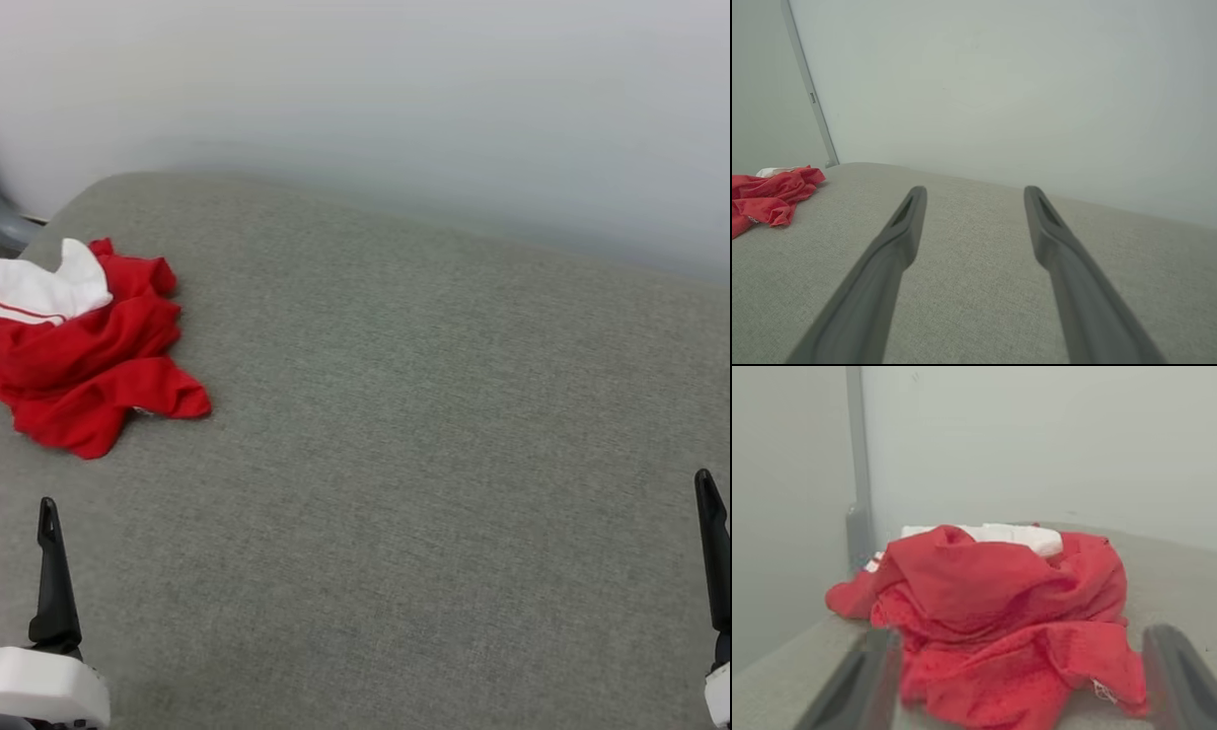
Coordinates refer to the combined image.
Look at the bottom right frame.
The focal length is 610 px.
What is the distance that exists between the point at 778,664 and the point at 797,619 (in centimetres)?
52.9

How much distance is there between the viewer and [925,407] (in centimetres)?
87.4

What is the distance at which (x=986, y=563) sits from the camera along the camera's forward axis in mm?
295

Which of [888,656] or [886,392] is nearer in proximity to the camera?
[888,656]

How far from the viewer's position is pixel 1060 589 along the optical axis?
0.315 metres

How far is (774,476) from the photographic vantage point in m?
0.812

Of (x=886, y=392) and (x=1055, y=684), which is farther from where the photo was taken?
(x=886, y=392)

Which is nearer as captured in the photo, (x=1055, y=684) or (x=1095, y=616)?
(x=1055, y=684)

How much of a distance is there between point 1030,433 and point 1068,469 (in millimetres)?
68

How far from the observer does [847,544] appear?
0.968m

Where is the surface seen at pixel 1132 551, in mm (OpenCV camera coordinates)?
(135, 2, 516)

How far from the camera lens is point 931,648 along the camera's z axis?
1.014 feet

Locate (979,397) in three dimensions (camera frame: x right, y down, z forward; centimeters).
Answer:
(0.7, -19.6, 82.3)

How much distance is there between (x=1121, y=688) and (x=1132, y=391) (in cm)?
49.9

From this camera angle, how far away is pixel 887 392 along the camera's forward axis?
90.1 cm

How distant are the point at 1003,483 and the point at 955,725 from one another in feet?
1.872

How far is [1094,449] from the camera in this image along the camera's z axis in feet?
2.486
